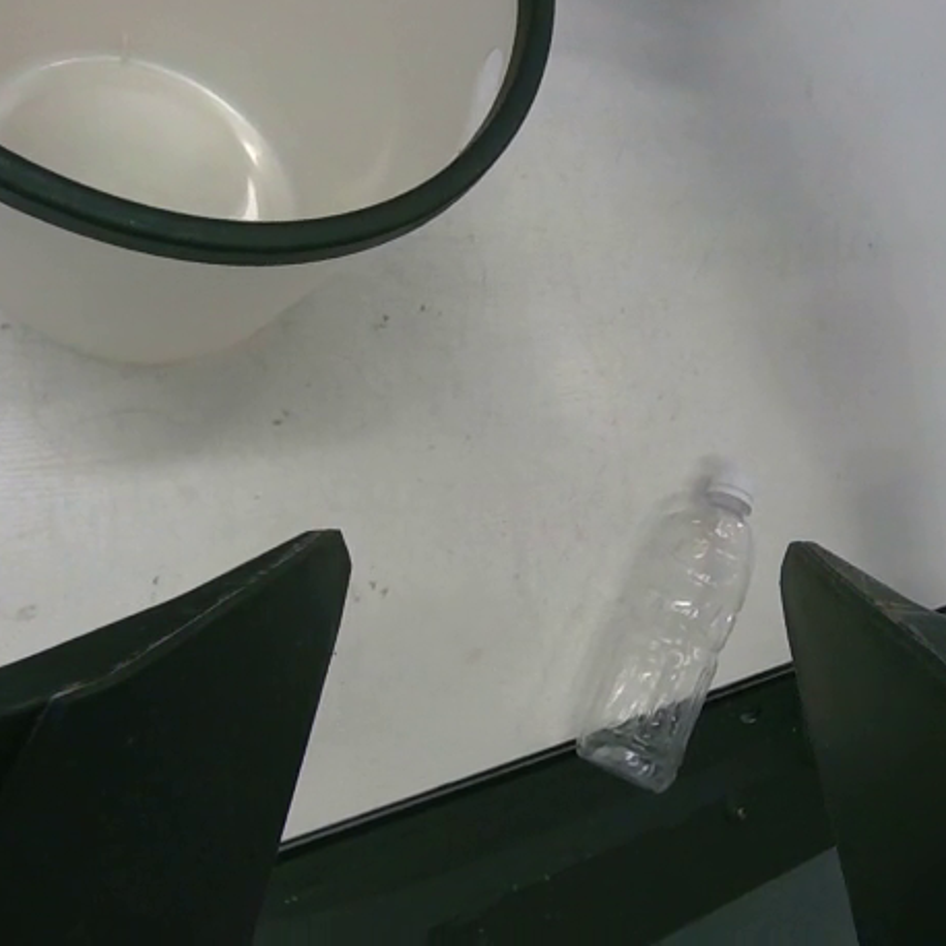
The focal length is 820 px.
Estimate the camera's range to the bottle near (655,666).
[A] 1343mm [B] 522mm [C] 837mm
[B] 522mm
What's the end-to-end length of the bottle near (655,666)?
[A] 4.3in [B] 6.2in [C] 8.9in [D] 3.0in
[C] 8.9in
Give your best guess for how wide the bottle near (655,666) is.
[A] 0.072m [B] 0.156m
[A] 0.072m
